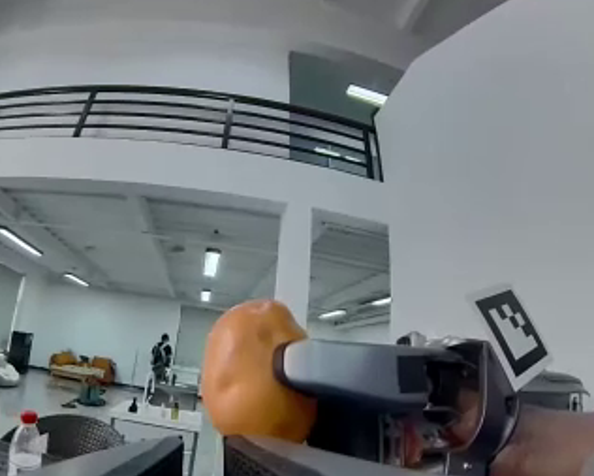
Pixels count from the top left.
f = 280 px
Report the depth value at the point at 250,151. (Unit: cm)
285.2cm.
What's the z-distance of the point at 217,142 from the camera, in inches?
108.1in.
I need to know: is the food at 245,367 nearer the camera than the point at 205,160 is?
Yes.
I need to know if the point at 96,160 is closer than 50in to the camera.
No.
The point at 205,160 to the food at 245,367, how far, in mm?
2449mm.
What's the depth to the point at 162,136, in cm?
260.0cm.
